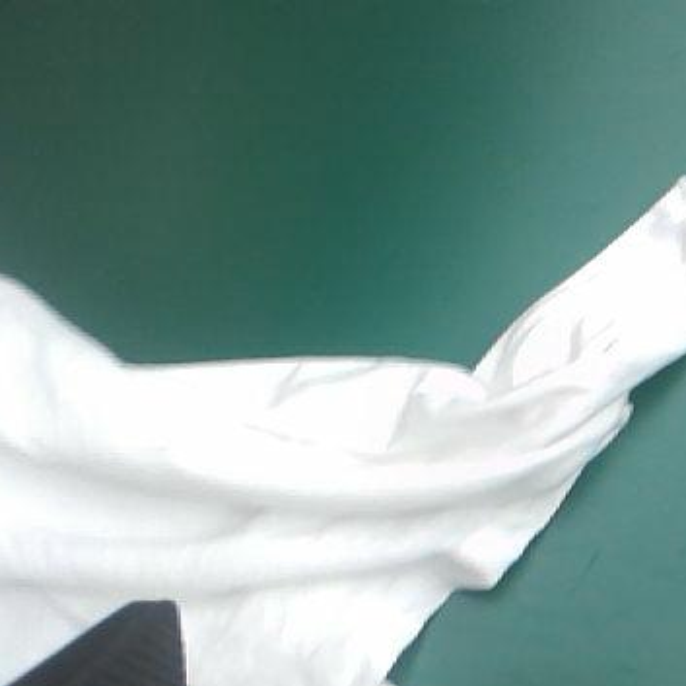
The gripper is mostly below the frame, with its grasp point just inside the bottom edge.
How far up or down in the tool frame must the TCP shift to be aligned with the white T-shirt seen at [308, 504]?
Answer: 0.105 meters down
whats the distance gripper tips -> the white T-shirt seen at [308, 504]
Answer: 0.297 meters
